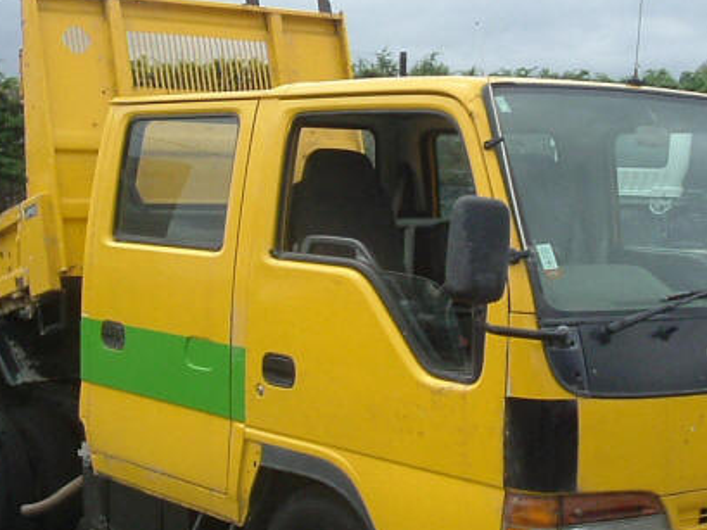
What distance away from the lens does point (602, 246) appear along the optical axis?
13.5 ft

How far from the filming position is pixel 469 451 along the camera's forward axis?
3.91 metres

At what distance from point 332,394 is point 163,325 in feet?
3.39

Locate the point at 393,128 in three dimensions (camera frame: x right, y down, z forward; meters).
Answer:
(0.15, -0.51, 5.03)

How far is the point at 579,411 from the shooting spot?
376 cm

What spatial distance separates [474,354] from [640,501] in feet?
2.11

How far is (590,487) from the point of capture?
380 centimetres

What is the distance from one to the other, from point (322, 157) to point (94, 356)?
1431mm

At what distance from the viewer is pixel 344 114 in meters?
4.62

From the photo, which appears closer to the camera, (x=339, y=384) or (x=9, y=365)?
(x=339, y=384)

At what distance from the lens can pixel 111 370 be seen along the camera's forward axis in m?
5.46

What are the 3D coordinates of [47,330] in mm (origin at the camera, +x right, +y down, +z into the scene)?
(-1397, 300, 6131)

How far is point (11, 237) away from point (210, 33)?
1.51 m

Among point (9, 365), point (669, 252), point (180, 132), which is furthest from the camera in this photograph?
point (9, 365)

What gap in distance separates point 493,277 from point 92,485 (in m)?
2.73

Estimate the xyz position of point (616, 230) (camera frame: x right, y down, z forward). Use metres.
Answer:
(0.82, -0.11, 4.20)

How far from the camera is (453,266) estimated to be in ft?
12.2

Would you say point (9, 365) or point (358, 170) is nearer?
point (358, 170)

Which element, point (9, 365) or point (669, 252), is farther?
point (9, 365)

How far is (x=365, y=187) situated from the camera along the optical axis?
498 cm

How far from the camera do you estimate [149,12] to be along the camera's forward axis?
6.63 meters

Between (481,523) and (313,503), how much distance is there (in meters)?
0.83

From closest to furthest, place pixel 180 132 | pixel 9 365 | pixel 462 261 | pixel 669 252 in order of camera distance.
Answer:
pixel 462 261
pixel 669 252
pixel 180 132
pixel 9 365
